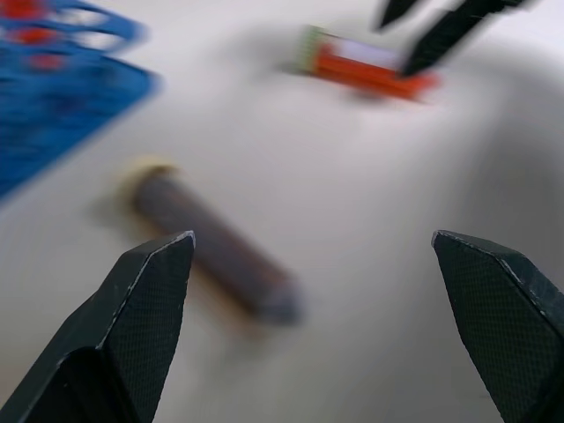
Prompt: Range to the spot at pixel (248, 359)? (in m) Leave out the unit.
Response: 0.142

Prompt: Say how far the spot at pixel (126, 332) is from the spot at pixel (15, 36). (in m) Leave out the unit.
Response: 0.249

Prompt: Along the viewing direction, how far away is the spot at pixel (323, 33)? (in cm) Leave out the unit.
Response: 27.3

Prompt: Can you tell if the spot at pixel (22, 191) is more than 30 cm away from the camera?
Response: no

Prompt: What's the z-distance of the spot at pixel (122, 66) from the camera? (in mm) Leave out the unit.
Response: 248

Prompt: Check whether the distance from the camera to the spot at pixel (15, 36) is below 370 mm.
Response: yes

